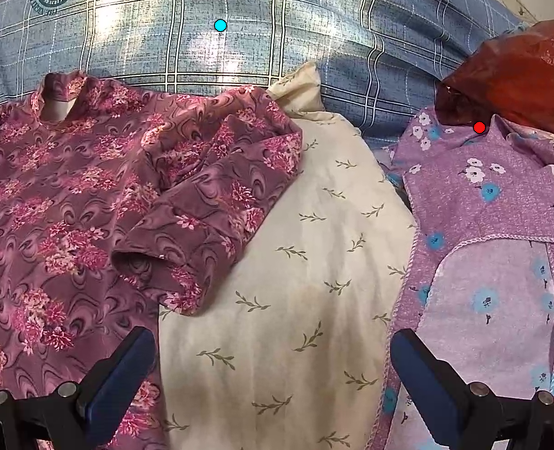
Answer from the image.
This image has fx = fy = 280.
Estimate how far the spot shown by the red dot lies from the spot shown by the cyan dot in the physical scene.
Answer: 0.420m
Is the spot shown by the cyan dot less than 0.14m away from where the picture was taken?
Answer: Nope
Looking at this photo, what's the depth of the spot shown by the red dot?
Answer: 0.342m
